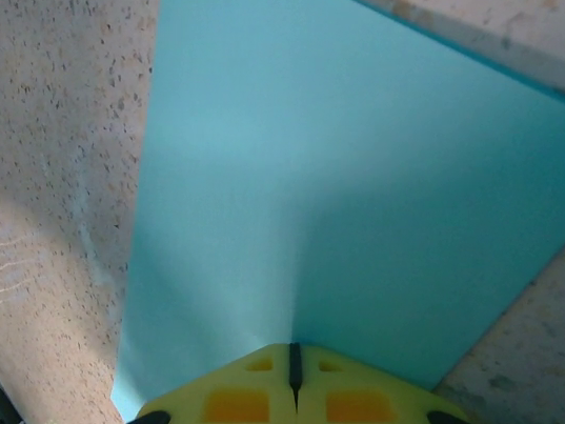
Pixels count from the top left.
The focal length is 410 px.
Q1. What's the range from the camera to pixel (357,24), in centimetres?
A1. 6.5

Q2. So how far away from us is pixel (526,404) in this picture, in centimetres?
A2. 6.1

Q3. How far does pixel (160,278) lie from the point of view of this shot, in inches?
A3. 5.2

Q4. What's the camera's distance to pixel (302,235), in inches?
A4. 3.3

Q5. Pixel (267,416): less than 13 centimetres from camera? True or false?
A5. true

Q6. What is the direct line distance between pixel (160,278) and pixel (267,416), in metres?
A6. 0.080

